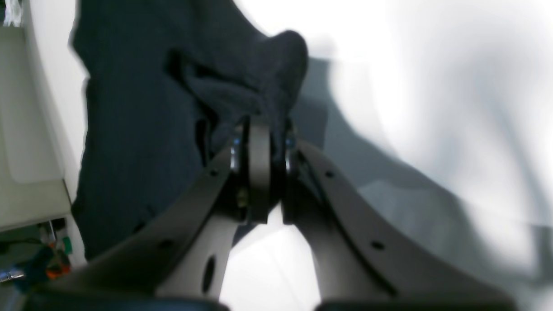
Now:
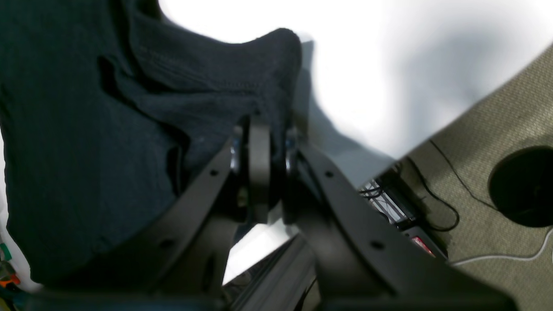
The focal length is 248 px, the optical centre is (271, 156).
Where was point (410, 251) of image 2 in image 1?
on the gripper
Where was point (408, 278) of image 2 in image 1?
on the gripper
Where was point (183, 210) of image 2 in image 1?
on the gripper
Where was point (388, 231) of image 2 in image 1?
on the gripper
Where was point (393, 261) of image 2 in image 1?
on the gripper
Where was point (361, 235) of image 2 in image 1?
on the gripper
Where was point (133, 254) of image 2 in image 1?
on the gripper
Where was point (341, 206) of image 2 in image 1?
on the gripper
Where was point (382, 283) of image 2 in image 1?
on the gripper
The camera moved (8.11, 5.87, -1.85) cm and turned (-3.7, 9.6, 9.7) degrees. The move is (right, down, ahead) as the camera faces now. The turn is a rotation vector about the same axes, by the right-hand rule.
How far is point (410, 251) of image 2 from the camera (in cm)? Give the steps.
Match in image 1: it moves with the camera, so can't triangulate
Estimated depth ≈ 5.5 cm
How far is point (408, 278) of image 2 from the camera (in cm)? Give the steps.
Match in image 1: it moves with the camera, so can't triangulate
Estimated depth ≈ 4.9 cm
